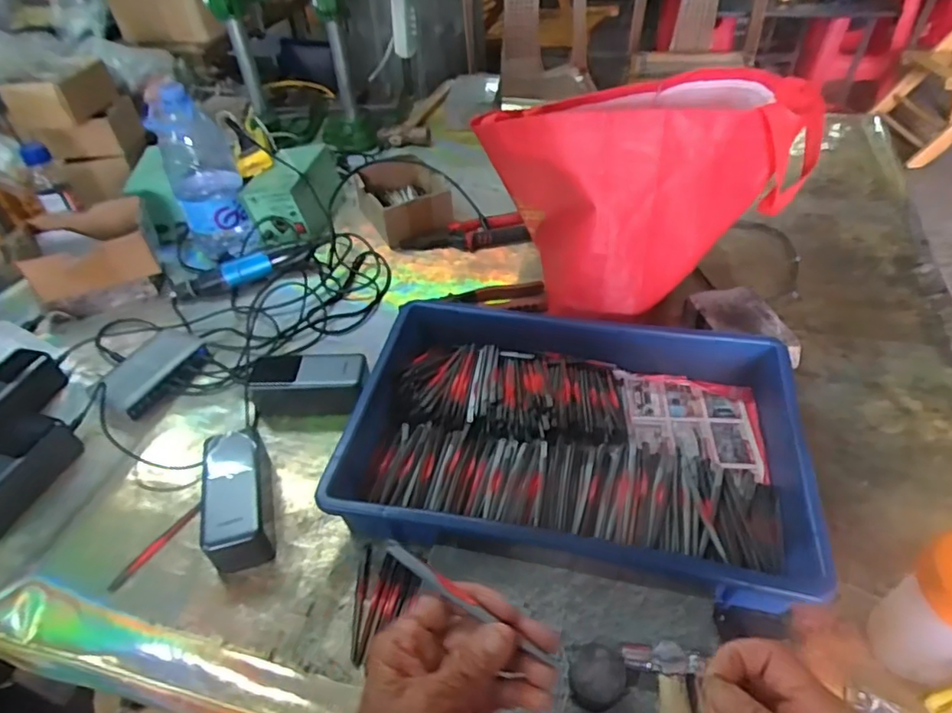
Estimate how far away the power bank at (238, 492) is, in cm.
56.1
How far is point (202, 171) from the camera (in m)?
0.80
